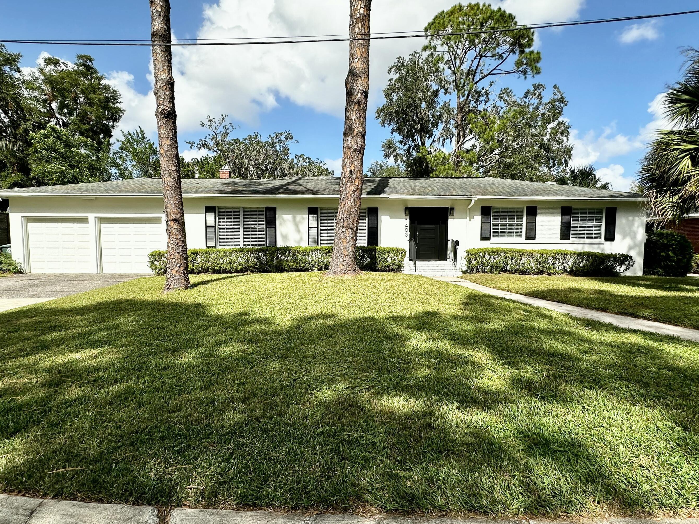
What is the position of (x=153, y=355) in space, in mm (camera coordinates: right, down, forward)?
(-1969, 943, 3451)

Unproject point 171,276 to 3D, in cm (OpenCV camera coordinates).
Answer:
(-380, 33, 738)

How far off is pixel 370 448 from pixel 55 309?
6356mm

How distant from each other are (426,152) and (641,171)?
50.3 ft

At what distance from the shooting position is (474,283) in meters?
9.67

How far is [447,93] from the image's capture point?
23.4 metres

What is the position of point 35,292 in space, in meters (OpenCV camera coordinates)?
(-7.25, 0.71, 7.98)

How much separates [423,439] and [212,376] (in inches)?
72.9

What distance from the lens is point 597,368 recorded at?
3.14 m

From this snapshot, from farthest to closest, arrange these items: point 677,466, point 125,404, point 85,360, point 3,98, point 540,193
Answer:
point 3,98 > point 540,193 > point 85,360 > point 125,404 > point 677,466

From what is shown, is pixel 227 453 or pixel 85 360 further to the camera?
pixel 85 360

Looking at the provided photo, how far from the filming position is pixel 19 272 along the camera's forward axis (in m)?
11.7

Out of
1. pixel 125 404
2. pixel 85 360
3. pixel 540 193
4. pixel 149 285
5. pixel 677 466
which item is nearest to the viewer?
pixel 677 466

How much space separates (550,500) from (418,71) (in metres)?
25.9

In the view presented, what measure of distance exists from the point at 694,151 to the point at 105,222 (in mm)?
16863

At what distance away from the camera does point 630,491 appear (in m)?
1.56

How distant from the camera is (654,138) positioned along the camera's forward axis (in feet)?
27.6

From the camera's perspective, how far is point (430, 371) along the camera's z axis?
3019 millimetres

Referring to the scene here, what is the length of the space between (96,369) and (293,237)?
381 inches

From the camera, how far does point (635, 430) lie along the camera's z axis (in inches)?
81.6

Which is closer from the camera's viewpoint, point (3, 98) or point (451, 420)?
point (451, 420)

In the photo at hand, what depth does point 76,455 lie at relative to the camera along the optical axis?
72.5 inches

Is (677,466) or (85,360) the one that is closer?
(677,466)
